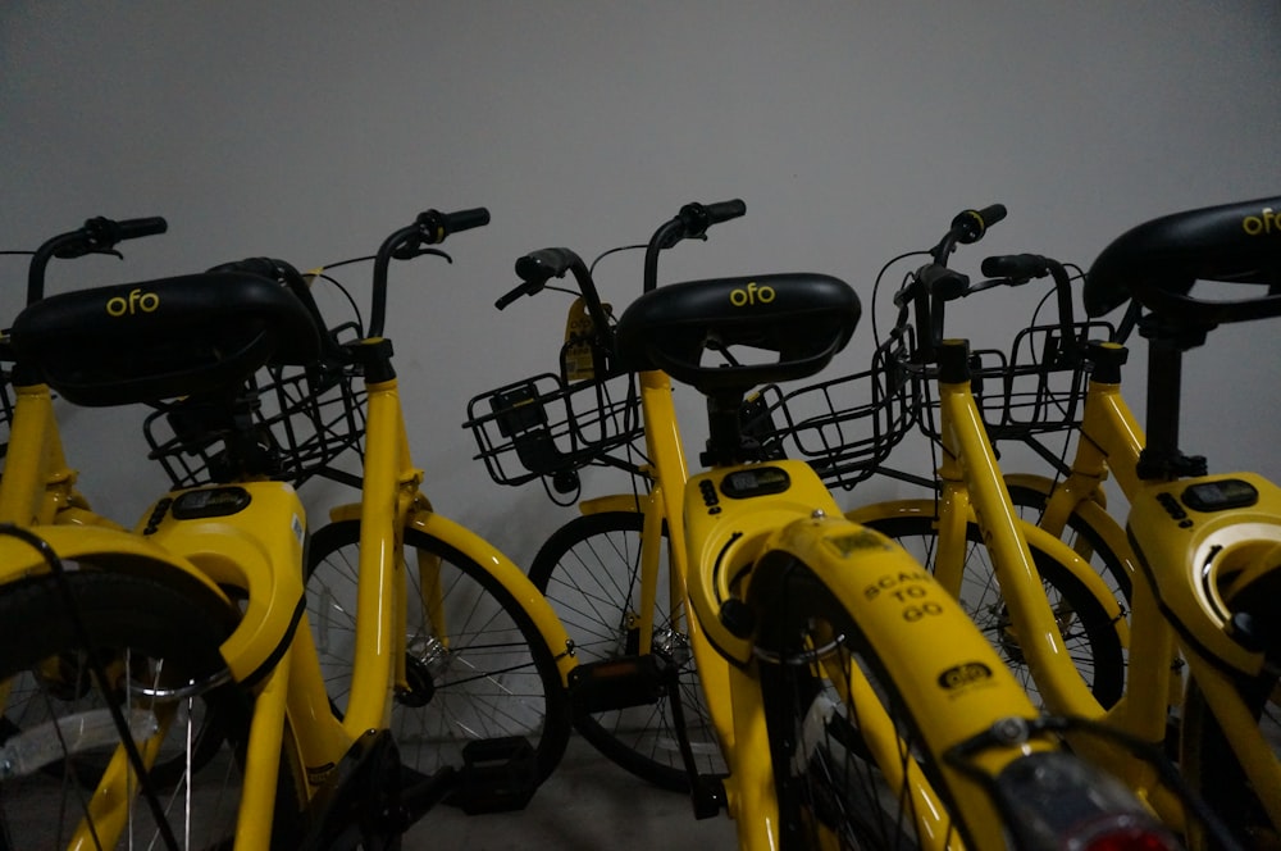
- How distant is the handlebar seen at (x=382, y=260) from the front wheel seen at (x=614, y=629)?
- 0.73 meters
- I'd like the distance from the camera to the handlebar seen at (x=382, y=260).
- 0.94 meters
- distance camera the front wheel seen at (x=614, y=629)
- 1.35 meters
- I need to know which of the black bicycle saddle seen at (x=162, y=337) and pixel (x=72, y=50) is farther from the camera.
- pixel (x=72, y=50)
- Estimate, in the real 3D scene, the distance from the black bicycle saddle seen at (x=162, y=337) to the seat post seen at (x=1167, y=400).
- 0.94 meters
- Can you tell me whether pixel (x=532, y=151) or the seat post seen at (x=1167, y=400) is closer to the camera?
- the seat post seen at (x=1167, y=400)
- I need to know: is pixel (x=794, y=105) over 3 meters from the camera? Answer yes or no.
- no
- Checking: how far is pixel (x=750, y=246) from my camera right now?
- 1.29 meters
